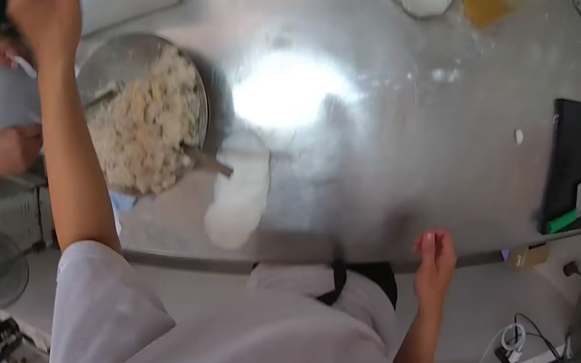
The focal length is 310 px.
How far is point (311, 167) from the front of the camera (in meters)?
0.559

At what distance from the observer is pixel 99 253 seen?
0.280 m

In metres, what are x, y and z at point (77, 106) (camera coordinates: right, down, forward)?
(-0.232, -0.081, 0.268)

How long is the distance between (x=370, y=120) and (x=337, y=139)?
0.070 meters

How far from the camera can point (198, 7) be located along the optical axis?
490 millimetres

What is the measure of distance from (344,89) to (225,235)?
0.364 metres

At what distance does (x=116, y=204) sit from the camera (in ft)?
1.958

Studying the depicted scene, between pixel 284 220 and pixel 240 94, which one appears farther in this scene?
pixel 284 220

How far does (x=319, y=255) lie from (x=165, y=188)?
0.335 metres

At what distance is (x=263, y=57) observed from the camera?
0.510m

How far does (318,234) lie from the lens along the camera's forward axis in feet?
1.985

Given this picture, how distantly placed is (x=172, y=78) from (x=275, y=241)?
1.188 feet

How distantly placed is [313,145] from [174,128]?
0.244 metres

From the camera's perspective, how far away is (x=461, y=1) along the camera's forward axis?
431mm

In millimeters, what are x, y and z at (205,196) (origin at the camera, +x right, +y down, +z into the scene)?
(-166, 30, 584)

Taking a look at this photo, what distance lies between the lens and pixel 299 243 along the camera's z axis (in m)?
0.610

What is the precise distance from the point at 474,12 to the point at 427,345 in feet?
1.895

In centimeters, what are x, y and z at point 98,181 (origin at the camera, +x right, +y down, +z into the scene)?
(-22.4, 0.3, 30.8)

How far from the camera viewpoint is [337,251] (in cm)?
62.6
